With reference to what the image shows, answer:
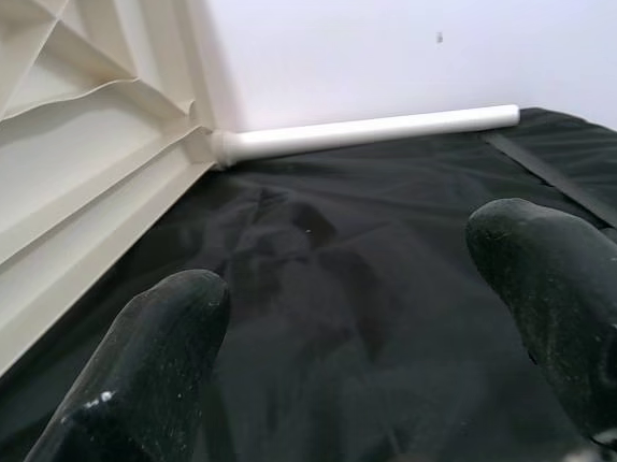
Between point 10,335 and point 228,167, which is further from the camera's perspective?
point 228,167

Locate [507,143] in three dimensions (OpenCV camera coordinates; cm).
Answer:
(22.5, -9.9, 48.9)

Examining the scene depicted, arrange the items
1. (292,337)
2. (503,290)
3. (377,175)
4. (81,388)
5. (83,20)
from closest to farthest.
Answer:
(81,388) → (503,290) → (292,337) → (83,20) → (377,175)

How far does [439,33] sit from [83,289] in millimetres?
451

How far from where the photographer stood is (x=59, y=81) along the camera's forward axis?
0.298m

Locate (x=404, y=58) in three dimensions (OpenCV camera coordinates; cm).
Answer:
(11.2, -20.1, 50.3)

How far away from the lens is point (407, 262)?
270 mm

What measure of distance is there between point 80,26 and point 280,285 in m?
0.250

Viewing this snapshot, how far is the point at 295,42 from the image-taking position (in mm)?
497

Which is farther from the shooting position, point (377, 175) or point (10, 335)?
point (377, 175)

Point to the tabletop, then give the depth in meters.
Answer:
(58,133), 0.300 meters

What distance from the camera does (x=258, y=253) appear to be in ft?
0.963

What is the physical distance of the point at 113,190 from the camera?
0.334 metres

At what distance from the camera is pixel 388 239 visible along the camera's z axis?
30.8cm

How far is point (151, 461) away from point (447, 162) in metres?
0.445

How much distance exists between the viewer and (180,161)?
17.60 inches

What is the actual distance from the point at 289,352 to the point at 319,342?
1.5 cm

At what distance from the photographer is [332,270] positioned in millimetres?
264
